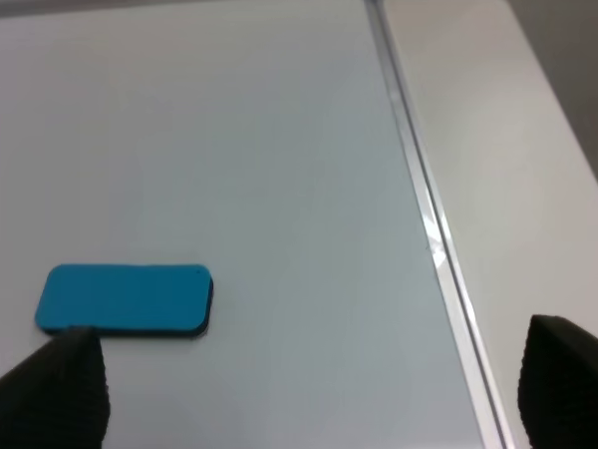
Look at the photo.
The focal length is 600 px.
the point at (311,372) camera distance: 14.3 in
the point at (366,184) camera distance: 17.6 in
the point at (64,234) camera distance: 16.9 in
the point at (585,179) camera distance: 17.8 in
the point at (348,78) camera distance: 20.5 in
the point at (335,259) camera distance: 16.1 in
